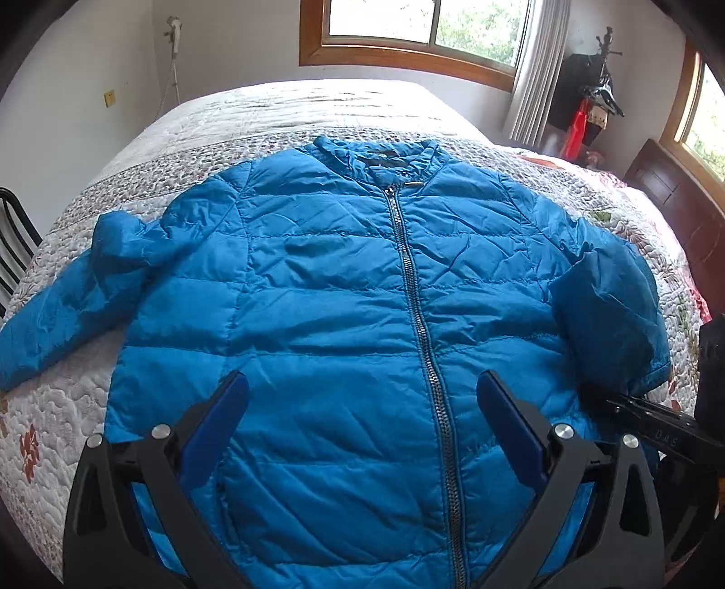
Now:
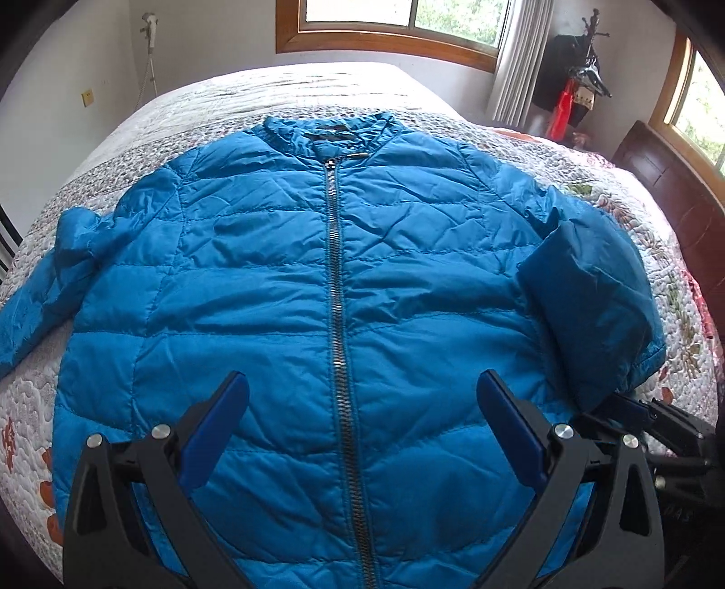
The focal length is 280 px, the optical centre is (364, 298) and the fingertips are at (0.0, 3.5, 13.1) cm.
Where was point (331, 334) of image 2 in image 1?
[421, 354]
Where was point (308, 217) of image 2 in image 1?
[381, 244]
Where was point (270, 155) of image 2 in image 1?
[330, 176]
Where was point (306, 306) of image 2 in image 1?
[398, 329]
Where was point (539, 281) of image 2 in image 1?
[568, 307]
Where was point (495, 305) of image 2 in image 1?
[545, 330]
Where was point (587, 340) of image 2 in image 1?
[603, 358]
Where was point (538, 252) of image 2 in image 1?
[566, 279]
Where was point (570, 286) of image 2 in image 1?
[589, 311]
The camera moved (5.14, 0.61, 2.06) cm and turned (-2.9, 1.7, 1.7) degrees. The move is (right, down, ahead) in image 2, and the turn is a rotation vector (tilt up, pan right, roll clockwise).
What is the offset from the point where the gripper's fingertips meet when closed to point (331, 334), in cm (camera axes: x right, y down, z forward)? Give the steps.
In image 1: (421, 354)
Lens distortion: small
With the camera's turn undone = (421, 354) rotated by (2.9, -1.7, -1.7) degrees = (413, 338)
Disparity in x = 413 − 331 = 82 px
Pixels from centre = 413 − 364 = 49 px
Depth = (focal length × move right − pixels from centre × move ahead) ÷ disparity = (280 × 5.14 − 49 × 2.06) ÷ 82 = (1439.2 − 100.94) ÷ 82 = 1338.26 ÷ 82 = 16.3 cm
Right of the camera = (x − centre x) × depth ÷ focal length = (331 − 364) × 16.3 ÷ 280 = -1.9 cm
Down from the camera = (y − centre y) × depth ÷ focal length = (334 − 298) × 16.3 ÷ 280 = 2.1 cm
Offset = (right, down, depth) − fingertips = (-1.9, 2.1, 16.3) − (0.0, 3.5, 13.1) = (-1.9, -1.4, 3.2) cm
Would closing now pinch that exact spot? no
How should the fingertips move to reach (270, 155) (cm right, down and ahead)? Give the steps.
In image 1: (330, 176)
Lens distortion: too large to triangulate
Estimated depth ≈ 26.6 cm
Right of the camera ≈ -10.3 cm
Down from the camera ≈ -15.7 cm
Offset = (right, down, depth) − fingertips = (-10.3, -15.7, 26.6) − (0.0, 3.5, 13.1) = (-10.3, -19.2, 13.5) cm
Would closing now pinch that exact spot? no
